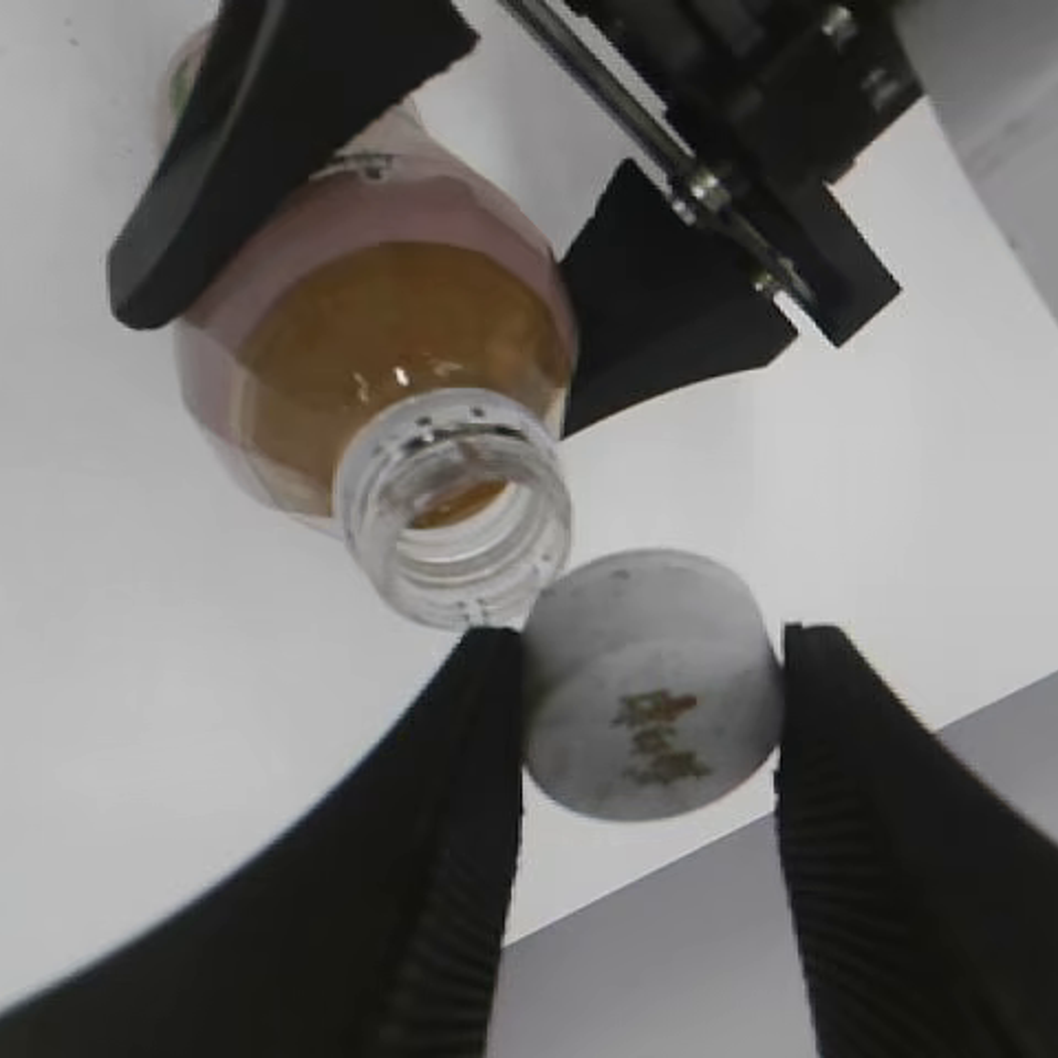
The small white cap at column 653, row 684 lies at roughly 10.1 cm from the camera.
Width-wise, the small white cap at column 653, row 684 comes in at 2.5 cm.
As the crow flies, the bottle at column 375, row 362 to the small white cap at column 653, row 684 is 7.2 cm.
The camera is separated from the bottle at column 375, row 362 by 15.0 cm.
